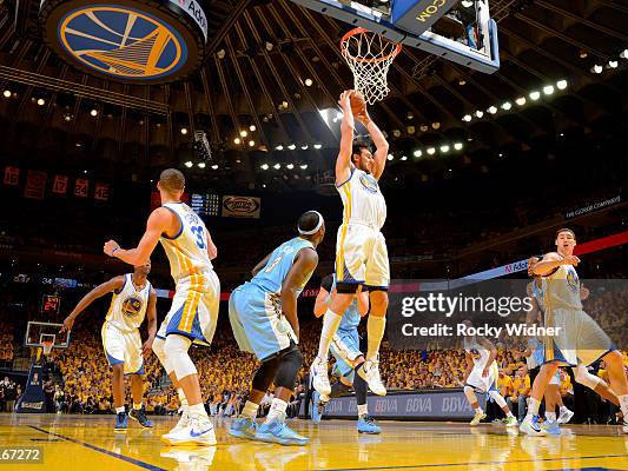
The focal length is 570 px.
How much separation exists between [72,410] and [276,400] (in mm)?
18195

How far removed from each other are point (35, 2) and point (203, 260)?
39.2ft

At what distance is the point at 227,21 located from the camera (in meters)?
15.9

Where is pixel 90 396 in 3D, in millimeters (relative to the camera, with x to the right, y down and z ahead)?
(-7837, 5633, 20094)

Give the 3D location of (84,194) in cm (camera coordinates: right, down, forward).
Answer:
(-1149, -203, 2871)

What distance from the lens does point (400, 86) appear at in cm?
2013

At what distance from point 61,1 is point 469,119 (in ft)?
47.8

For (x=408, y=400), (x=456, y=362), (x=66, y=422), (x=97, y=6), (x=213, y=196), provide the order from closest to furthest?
1. (x=66, y=422)
2. (x=97, y=6)
3. (x=408, y=400)
4. (x=456, y=362)
5. (x=213, y=196)

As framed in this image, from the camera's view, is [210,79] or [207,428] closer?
[207,428]

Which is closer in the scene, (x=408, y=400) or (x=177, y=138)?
(x=408, y=400)

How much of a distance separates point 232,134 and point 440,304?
43.4 feet

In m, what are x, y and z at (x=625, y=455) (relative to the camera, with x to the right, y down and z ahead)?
(1.89, 1.34, 3.44)

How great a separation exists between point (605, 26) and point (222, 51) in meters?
11.2

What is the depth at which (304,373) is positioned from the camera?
21.9m

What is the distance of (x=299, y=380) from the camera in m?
20.9

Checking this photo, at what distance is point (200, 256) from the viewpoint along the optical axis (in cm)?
428

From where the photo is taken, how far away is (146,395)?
72.8 feet

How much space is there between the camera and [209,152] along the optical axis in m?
23.4

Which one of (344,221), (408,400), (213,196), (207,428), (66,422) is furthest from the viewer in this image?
(213,196)

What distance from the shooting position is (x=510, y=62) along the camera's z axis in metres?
17.9

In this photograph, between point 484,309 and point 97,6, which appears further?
point 484,309

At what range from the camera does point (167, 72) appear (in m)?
13.9

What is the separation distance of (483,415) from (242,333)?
772 cm
